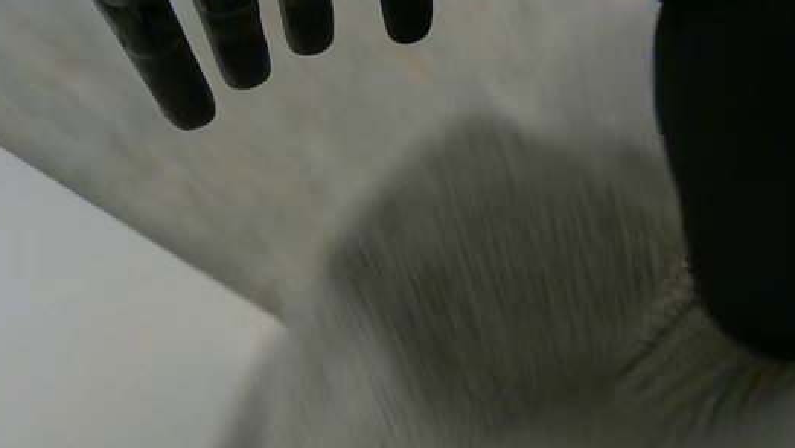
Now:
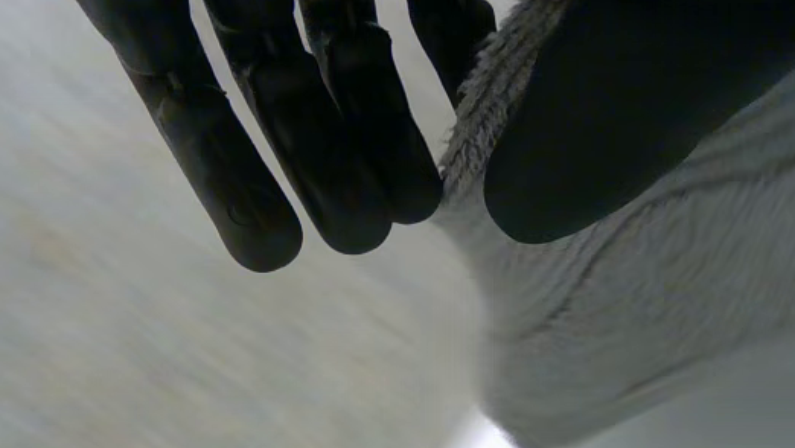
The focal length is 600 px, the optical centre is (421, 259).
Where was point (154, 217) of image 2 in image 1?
out of view
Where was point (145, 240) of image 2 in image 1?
out of view
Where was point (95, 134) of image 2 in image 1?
out of view
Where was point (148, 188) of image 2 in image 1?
out of view
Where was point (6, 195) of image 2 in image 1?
out of view
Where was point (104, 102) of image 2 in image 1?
out of view
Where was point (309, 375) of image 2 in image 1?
out of view
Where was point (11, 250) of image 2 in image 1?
out of view
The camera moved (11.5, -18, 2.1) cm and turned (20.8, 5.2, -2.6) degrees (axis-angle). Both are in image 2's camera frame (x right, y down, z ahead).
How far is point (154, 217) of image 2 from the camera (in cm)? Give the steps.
Same point in image 1: out of view, so can't triangulate
Depth by eye: about 53.1 cm
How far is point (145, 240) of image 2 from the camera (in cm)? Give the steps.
Same point in image 1: out of view, so can't triangulate
Depth by eye: about 52.7 cm
